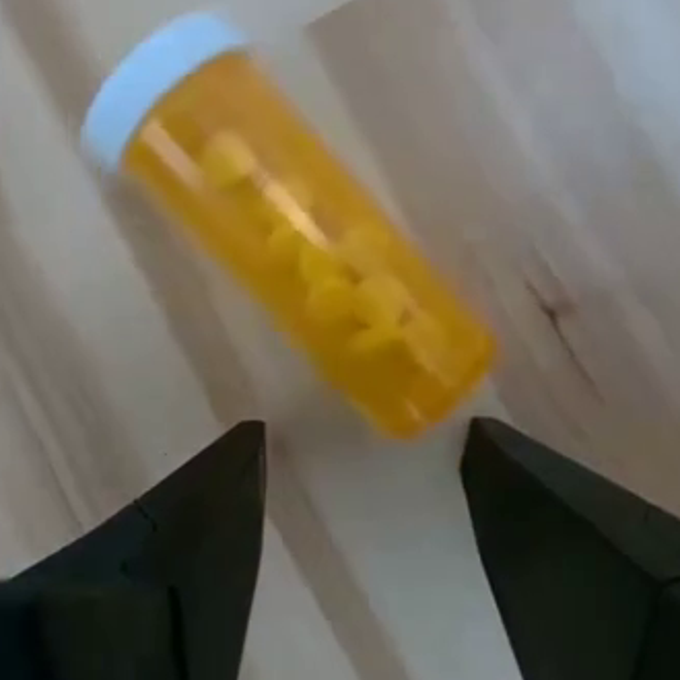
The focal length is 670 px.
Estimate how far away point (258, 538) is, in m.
0.094
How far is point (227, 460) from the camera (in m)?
0.086
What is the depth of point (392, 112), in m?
0.104
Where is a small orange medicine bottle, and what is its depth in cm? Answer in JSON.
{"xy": [343, 308], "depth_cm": 9.7}
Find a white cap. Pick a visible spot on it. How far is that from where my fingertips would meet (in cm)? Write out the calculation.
Where the fingertips would meet: pixel (372, 447), depth ≈ 10.9 cm
White cap: pixel (200, 36), depth ≈ 10.1 cm
Forward = object depth - fingertip depth = 10.1 - 10.9 = -0.8 cm
Right of the fingertips ≈ -2.7 cm
Down from the fingertips ≈ -6.4 cm
Straight-line distance = √(forward² + right² + down²) = √((-0.8)² + (-2.7)² + (-6.4)²) = 7.0 cm
